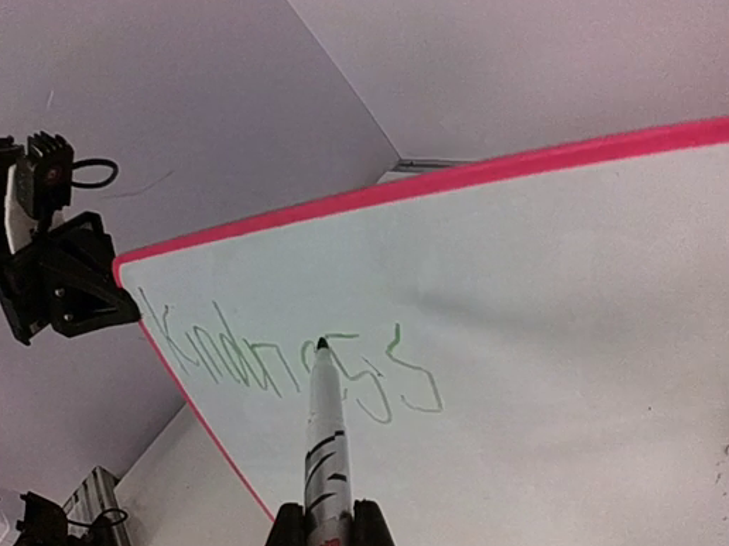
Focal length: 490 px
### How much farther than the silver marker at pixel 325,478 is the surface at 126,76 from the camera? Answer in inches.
19.4

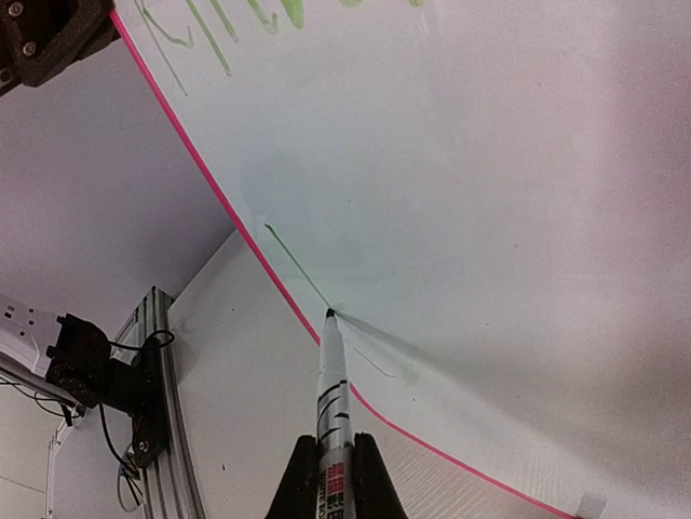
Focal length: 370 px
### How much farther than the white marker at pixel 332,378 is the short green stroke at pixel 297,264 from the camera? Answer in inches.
1.0

